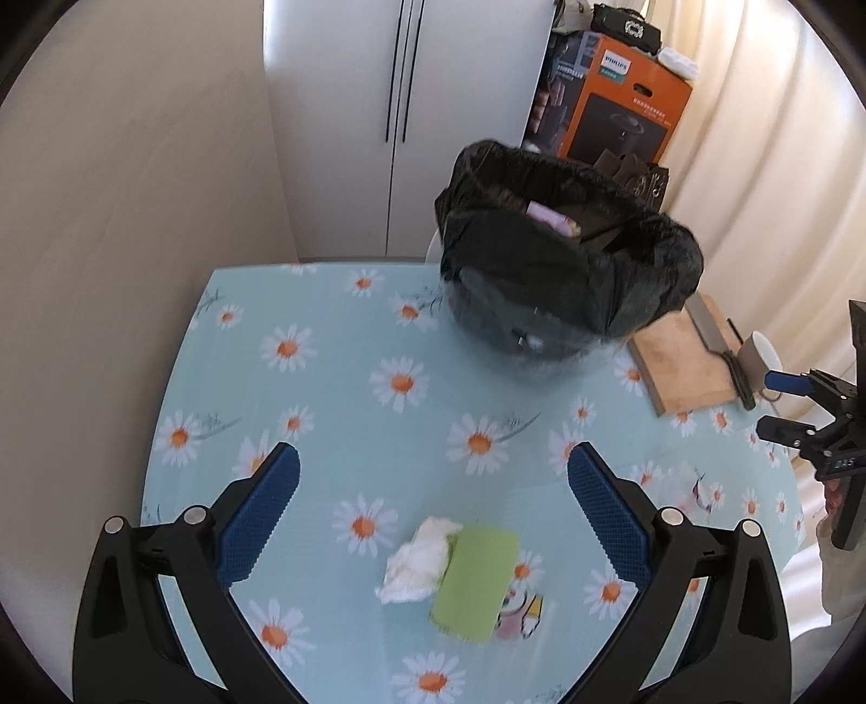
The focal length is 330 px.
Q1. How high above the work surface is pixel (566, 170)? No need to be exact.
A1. 170 mm.

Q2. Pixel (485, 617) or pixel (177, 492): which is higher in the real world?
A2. Pixel (485, 617).

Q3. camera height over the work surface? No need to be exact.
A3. 292 mm.

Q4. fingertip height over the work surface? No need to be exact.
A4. 168 mm.

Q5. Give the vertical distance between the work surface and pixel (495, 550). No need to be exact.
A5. 74 mm.

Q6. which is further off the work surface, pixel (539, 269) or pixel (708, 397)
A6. Pixel (539, 269).

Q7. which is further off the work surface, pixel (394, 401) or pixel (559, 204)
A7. Pixel (559, 204).

